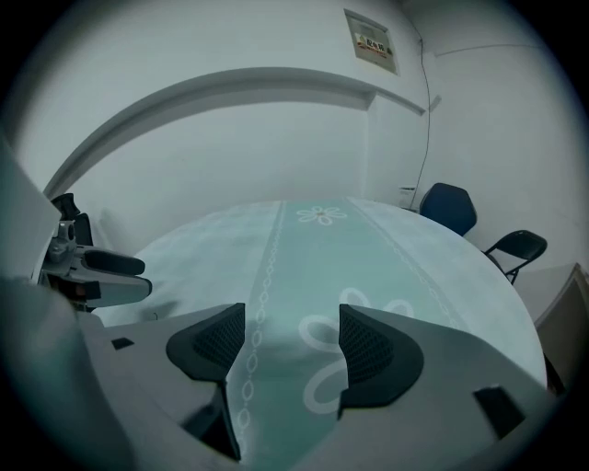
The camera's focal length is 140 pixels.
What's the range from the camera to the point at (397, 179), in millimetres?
1021
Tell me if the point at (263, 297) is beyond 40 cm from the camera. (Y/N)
N
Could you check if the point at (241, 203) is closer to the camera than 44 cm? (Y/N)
N
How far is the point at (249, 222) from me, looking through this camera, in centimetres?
42.8
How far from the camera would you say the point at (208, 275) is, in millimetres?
225
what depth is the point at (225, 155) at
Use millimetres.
726
